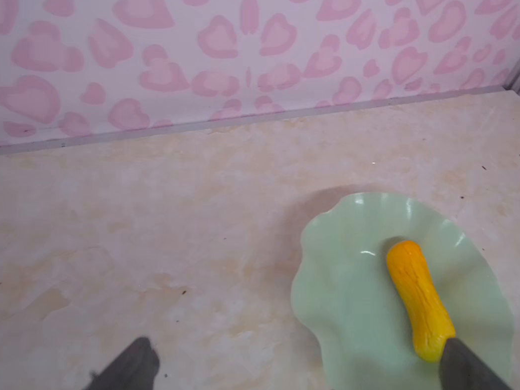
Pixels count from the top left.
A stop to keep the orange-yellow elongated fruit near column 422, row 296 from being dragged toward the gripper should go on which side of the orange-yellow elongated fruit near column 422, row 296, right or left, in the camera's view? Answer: left
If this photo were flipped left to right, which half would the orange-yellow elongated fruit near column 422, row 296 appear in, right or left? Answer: left
